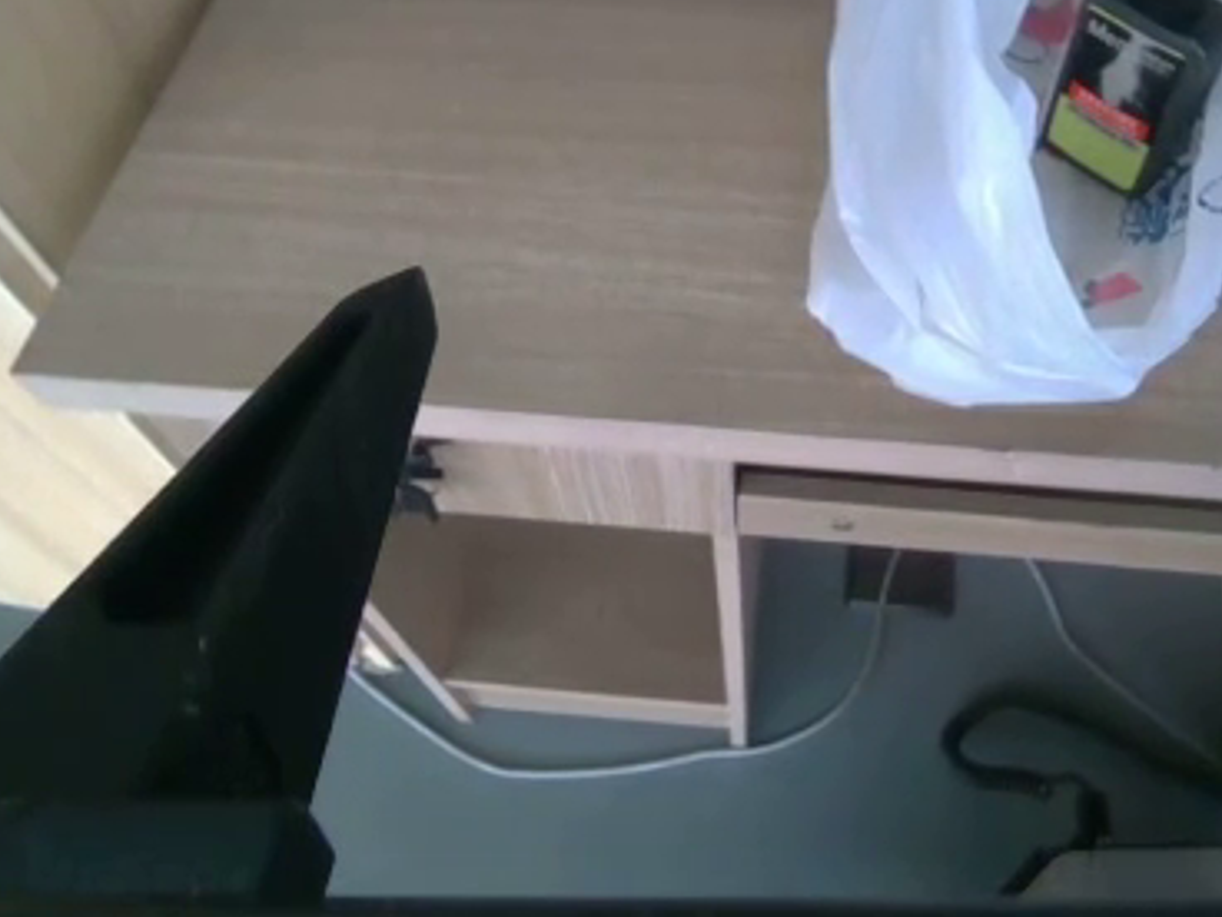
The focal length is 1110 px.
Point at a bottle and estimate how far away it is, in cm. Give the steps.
Position in the image: (1153, 41)
Endpoints: (1080, 21), (1216, 75)
Apparent size = sqrt((1216 - 1080)^2 + (75 - 21)^2) = 146 px
True size ≈ 6.1 cm
Distance = focal length * true size / apparent size = 1110 * 6.1 / 146 = 46.4 cm
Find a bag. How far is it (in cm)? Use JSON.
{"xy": [1014, 287], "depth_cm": 35.7}
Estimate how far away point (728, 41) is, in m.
0.583
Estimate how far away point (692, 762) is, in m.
1.035
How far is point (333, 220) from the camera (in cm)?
51.1
